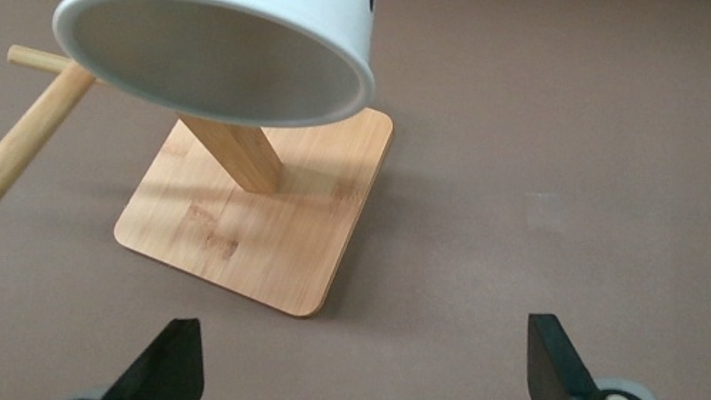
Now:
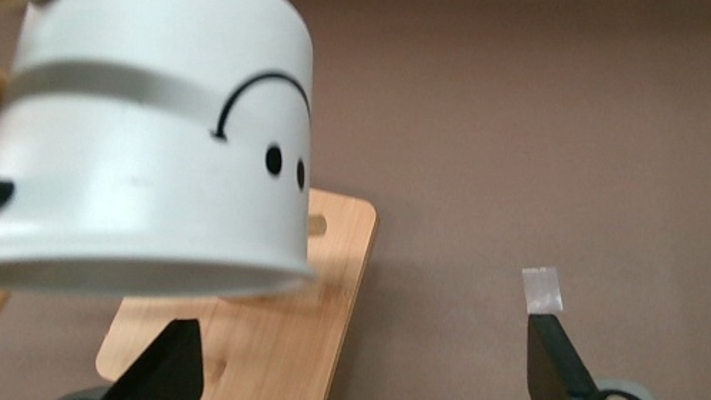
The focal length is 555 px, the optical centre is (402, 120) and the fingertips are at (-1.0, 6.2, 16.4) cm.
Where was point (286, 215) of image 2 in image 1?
[360, 22]
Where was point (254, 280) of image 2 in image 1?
[316, 99]
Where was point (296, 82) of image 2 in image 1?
out of view
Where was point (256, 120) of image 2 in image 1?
out of view
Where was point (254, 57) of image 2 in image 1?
out of view
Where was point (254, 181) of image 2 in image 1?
out of view
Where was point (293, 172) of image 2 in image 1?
out of view
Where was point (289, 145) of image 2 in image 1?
out of view
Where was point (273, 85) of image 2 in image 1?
out of view
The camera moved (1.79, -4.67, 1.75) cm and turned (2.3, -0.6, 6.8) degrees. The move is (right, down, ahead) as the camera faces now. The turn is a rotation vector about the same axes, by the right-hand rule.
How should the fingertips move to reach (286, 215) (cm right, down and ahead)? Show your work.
Same point in image 1: (360, 22)
Lens distortion: small
Corrected for the turn = (360, 22) rotated by (-2.3, 0.6, -6.8) degrees = (356, 50)
Parallax in y = 50 − 215 = -165 px
Pixels from centre = 50 − 120 = -70 px
Depth = (focal length × move down − pixels from centre × move ahead) ÷ parallax = (555 × (-4.67) − (-70) × 1.75) ÷ (-165) = (-2591.85 − (-122.5)) ÷ (-165) = -2469.35 ÷ (-165) = 15.0 cm
Right of the camera = (x − centre x) × depth ÷ focal length = (286 − 402) × 15.0 ÷ 555 = -3.1 cm
Down from the camera = (y − centre y) × depth ÷ focal length = (215 − 120) × 15.0 ÷ 555 = 2.6 cm
From the fingertips = (right, down, depth) − fingertips = (-3.1, 2.6, 15.0) − (-1.0, 6.2, 16.4) = (-2.1, -3.6, -1.4) cm
Between the fingers? no
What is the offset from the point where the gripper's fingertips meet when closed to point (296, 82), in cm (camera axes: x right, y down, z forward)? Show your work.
Same point in image 1: out of view, so can't triangulate
Depth ≈ 16.7 cm
Right of the camera = (x − centre x) × depth ÷ focal length = (296 − 402) × 16.7 ÷ 555 = -3.2 cm
Down from the camera = (y − centre y) × depth ÷ focal length = (82 − 120) × 16.7 ÷ 555 = -1.1 cm
From the fingertips = (right, down, depth) − fingertips = (-3.2, -1.1, 16.7) − (-1.0, 6.2, 16.4) = (-2.2, -7.3, 0.3) cm
Between the fingers? no
